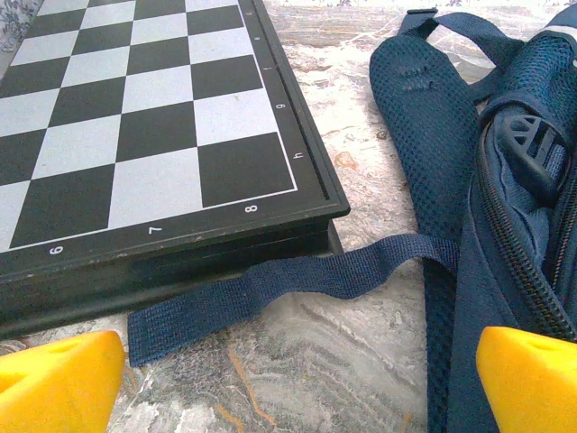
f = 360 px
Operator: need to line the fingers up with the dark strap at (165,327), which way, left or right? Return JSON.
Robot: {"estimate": "left"}
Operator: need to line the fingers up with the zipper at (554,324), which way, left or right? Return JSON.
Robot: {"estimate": "right"}
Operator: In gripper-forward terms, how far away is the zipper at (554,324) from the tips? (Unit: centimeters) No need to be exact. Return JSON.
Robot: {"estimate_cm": 1}
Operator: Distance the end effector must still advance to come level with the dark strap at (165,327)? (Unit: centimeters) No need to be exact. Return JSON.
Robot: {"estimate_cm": 5}
